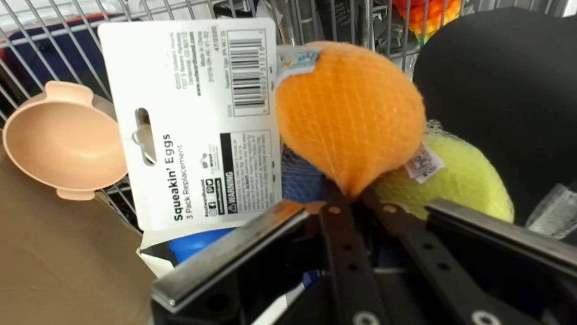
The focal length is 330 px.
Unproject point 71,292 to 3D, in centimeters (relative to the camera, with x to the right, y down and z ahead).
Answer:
(-26.1, 15.8, 40.0)

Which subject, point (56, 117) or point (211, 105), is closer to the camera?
point (211, 105)

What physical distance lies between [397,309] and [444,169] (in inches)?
3.57

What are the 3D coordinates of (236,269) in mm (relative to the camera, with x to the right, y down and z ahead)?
(-15, 30, 94)

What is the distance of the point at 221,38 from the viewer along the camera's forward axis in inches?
5.75

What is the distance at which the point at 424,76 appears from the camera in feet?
1.219

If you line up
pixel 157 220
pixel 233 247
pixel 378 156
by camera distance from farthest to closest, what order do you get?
pixel 157 220 → pixel 378 156 → pixel 233 247

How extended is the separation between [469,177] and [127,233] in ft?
1.620

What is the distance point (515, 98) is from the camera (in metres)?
0.264

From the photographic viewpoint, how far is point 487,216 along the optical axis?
0.122 meters

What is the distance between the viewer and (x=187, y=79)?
0.501 feet

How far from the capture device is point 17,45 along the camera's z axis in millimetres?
343

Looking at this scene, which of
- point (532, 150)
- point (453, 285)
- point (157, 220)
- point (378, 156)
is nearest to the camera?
point (453, 285)

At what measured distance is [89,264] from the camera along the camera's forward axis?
43.0 centimetres

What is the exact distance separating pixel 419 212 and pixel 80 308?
435 millimetres

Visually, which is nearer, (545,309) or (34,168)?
(545,309)

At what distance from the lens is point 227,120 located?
0.161m

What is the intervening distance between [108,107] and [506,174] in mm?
377

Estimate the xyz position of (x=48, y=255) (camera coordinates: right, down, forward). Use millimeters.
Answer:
(-277, 108, 382)

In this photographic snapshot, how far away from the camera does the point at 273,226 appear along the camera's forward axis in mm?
115

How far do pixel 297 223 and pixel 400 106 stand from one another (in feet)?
0.217

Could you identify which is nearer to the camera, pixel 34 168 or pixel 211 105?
pixel 211 105

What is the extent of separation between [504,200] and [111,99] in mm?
385
